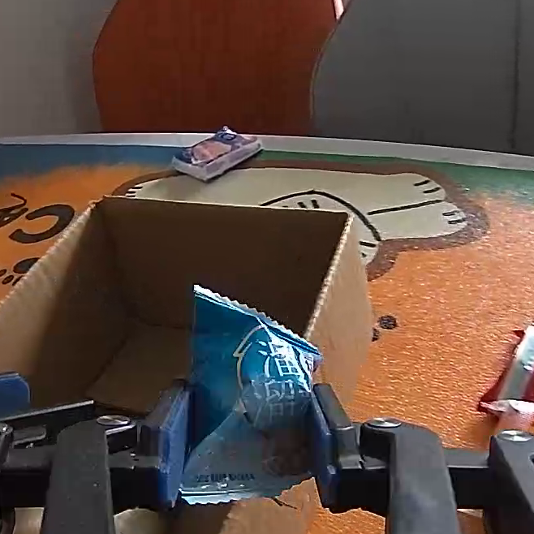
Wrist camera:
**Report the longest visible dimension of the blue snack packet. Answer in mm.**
approx. 44 millimetres

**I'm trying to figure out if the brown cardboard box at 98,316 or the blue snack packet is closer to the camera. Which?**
the blue snack packet

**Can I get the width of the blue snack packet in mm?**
approx. 27 millimetres

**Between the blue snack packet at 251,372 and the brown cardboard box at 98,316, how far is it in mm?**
approx. 243 millimetres

